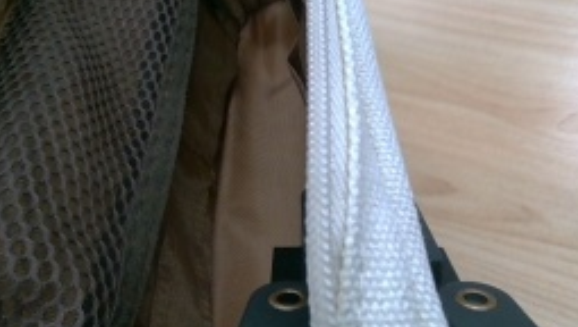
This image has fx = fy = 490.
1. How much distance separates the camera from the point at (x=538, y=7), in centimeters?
Close to 28.5 centimeters.
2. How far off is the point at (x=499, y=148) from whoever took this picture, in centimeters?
Its depth is about 22.5 centimeters.
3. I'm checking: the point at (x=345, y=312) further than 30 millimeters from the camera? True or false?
True
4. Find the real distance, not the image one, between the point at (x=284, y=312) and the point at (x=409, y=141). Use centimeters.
approx 17.9 centimeters
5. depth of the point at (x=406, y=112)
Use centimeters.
I'd estimate 25.1 centimeters.
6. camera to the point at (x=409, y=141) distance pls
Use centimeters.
The point at (x=409, y=141) sits about 23.8 centimeters away.
